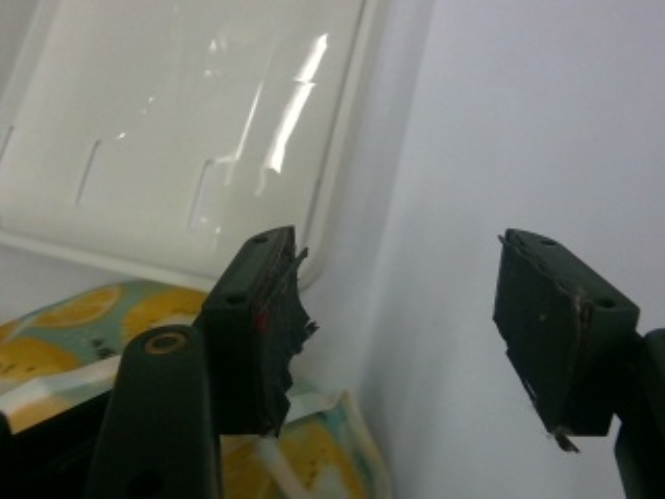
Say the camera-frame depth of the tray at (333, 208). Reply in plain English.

Looks like 20.5 centimeters.

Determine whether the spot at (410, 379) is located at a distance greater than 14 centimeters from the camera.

yes

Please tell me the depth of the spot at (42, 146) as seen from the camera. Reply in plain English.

Estimated at 24.1 centimeters.

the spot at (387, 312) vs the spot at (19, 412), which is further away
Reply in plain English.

The spot at (387, 312) is deeper.

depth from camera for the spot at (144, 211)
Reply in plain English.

I'd estimate 22.2 centimeters.

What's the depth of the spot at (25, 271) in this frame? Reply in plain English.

Looks like 23.3 centimeters.

